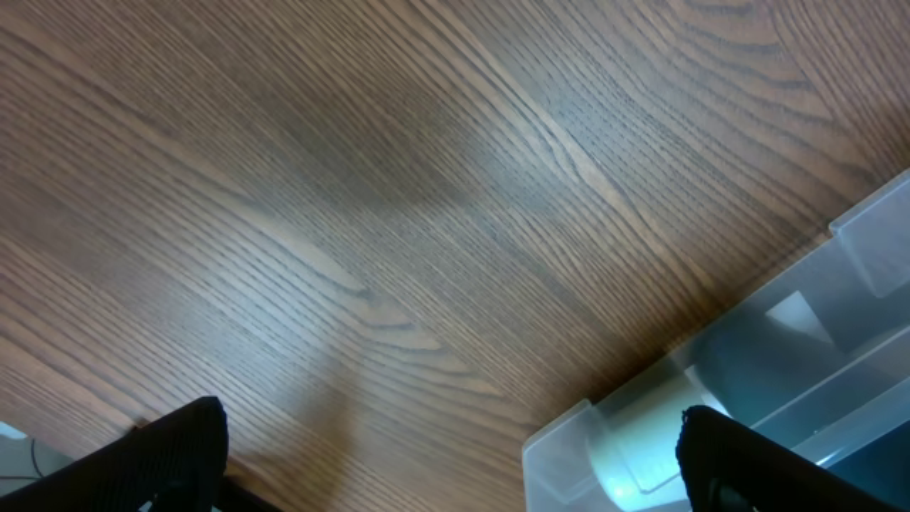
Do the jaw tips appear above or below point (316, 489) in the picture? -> above
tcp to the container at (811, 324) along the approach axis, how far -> 0.206 meters
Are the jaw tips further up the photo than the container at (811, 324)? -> no
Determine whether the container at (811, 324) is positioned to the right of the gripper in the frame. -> yes
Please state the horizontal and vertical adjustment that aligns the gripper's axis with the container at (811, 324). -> right: 0.257 meters and down: 0.117 meters
